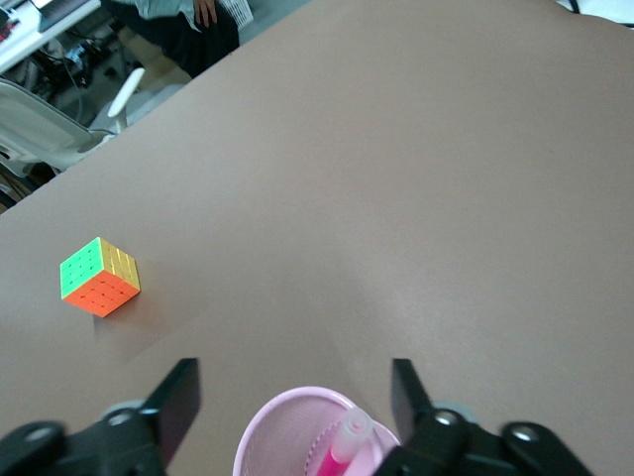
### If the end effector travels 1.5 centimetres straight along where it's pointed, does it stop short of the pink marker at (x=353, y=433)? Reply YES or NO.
YES

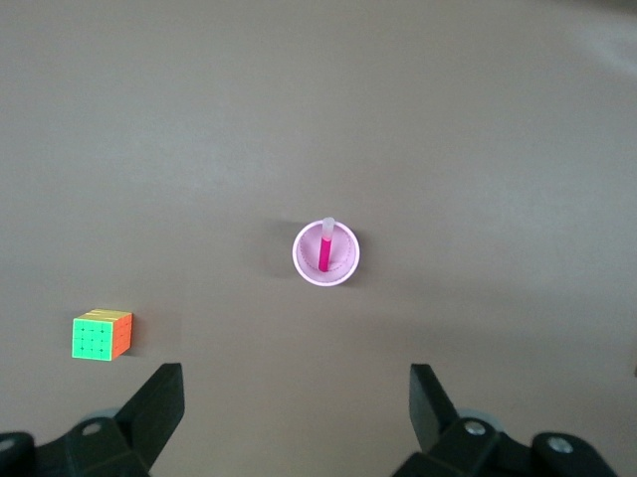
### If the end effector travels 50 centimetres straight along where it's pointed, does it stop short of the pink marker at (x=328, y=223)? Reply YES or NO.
NO

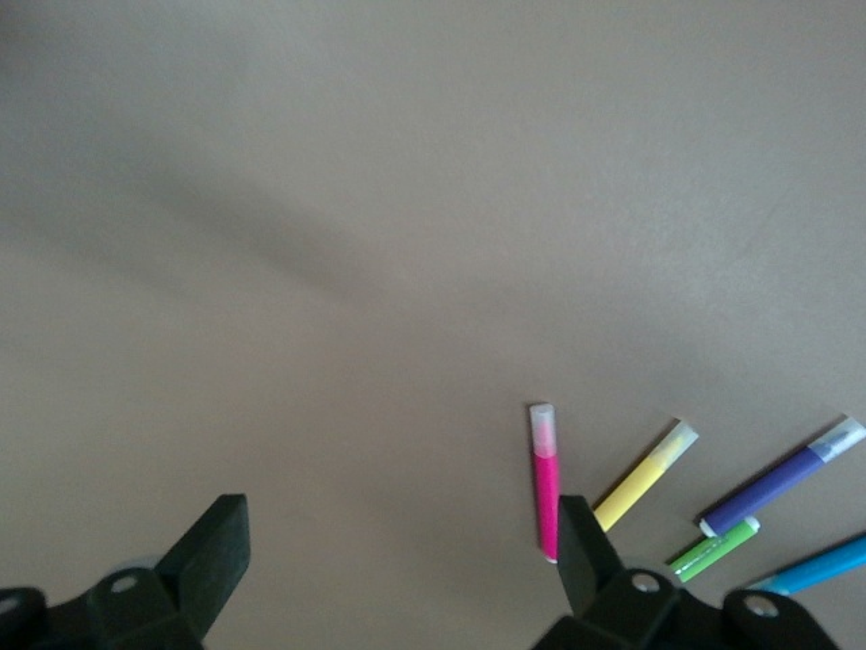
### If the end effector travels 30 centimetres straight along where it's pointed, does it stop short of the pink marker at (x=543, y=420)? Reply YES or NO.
NO

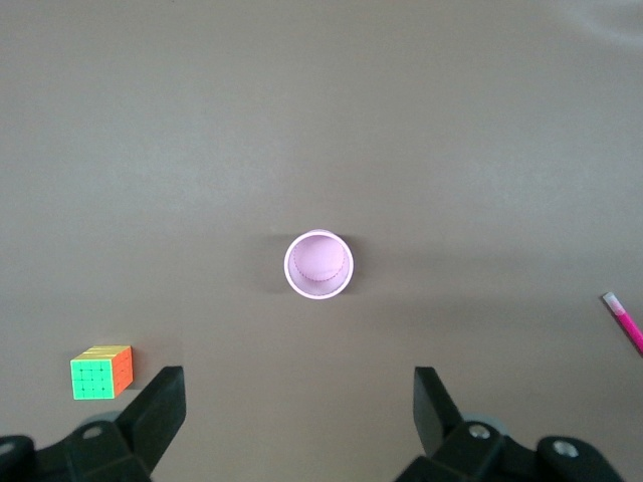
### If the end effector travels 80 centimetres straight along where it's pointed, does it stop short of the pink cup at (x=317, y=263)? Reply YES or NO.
NO

